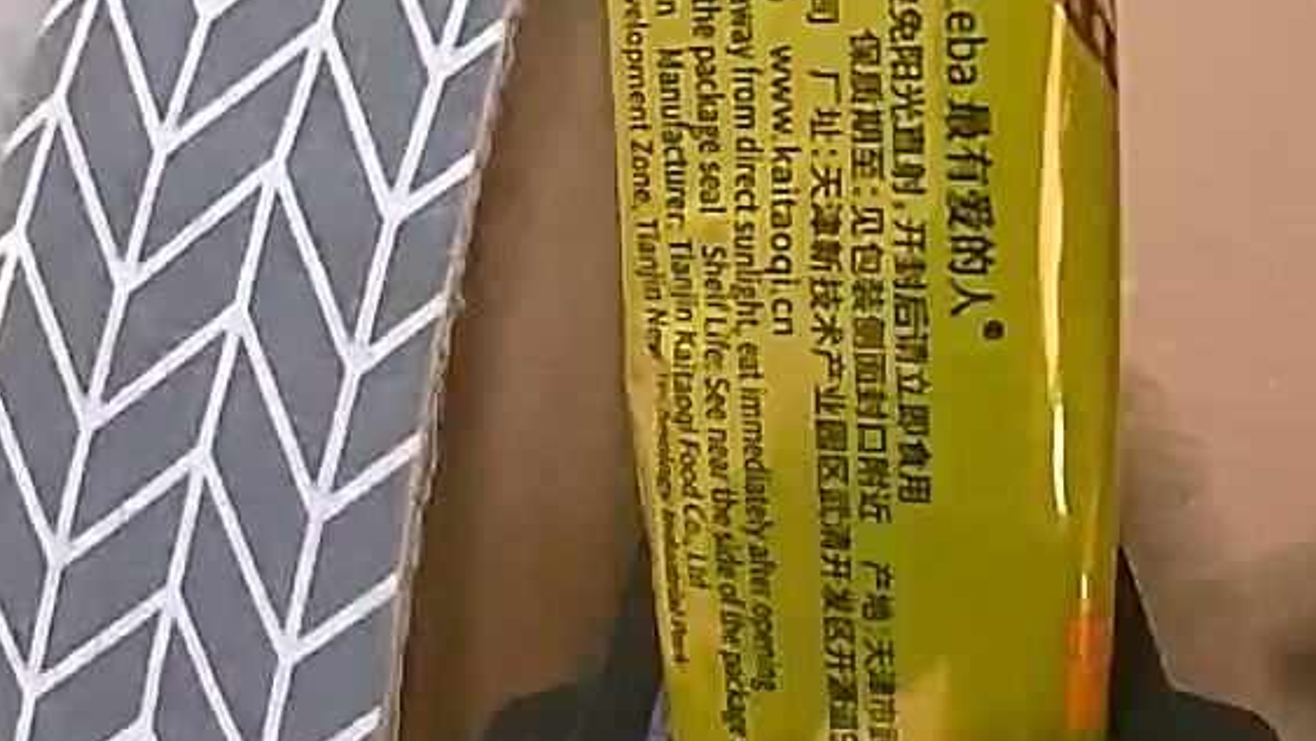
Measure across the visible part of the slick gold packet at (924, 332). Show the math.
True size ≈ 2.8 cm
Opposite edges: (628, 346), (1120, 323)
Size in the image = √((1120 − 628)² + (346 − 323)²) = 493 px
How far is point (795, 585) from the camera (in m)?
0.08
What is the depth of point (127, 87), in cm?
26.1
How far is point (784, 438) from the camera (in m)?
0.08
